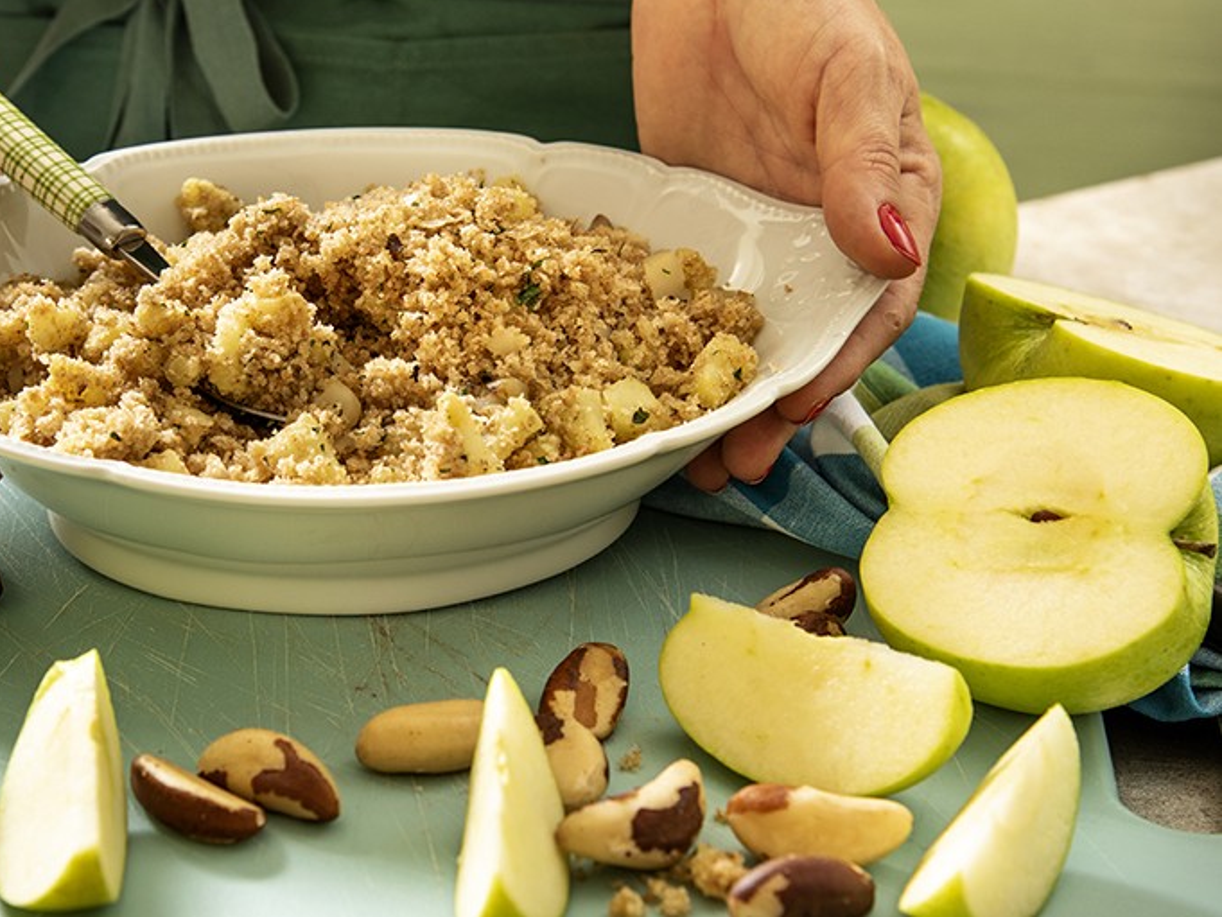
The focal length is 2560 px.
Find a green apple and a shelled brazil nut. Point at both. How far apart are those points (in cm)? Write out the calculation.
Green apple: at (808, 702), depth ≈ 59.9 cm
Shelled brazil nut: at (271, 774), depth ≈ 58.0 cm
Gap in the image plane ≈ 12.5 cm
Depth gap = 59.9 - 58.0 = 1.9 cm
Straight-line distance = √(gap in the image plane² + depth gap²) = √(12.5² + 1.9²) = 12.6 cm
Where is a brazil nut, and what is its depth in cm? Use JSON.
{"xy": [817, 822], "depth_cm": 56.2}
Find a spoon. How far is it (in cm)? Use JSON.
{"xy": [6, 142], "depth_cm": 73.5}
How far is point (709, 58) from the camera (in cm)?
79.7
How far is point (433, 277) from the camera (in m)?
0.688
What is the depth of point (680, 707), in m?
0.609
